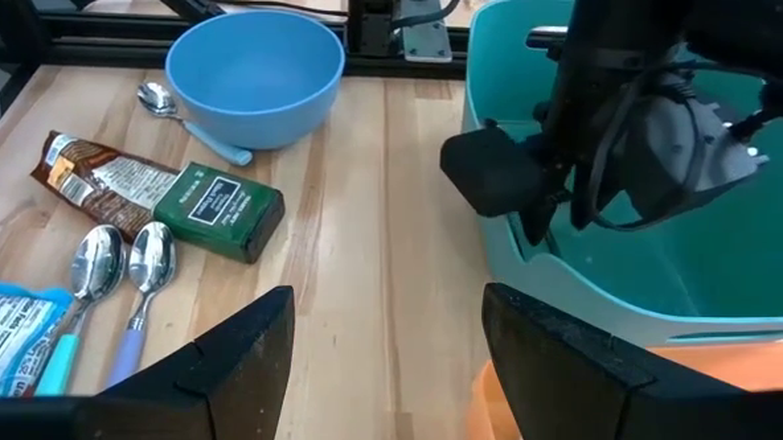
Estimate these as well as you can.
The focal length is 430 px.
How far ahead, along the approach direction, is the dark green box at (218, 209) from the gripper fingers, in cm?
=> The forward offset of the dark green box at (218, 209) from the gripper's fingertips along the gripper's pointing direction is 21.4 cm.
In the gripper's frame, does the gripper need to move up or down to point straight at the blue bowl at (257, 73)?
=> For pointing at the blue bowl at (257, 73), the required vertical shift in the end effector's frame is up.
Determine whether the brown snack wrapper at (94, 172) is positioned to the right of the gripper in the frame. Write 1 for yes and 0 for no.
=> 0
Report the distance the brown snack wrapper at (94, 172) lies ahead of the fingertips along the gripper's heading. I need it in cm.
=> The remaining forward travel before the fingers are even with the brown snack wrapper at (94, 172) is 24.7 cm.
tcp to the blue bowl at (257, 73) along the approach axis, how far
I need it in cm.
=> Along the gripper's pointing direction, the blue bowl at (257, 73) lies ahead of the fingertips by 35.6 cm.
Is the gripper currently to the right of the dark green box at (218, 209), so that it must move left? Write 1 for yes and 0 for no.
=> 1
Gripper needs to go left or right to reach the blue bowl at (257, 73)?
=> To bring the tool in line with the blue bowl at (257, 73), nudge it left.
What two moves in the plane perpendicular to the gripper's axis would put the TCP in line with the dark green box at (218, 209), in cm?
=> In gripper coordinates, pointing the fingers straight at the dark green box at (218, 209) calls for a shift of 11.5 cm to the left and 4.0 cm down.
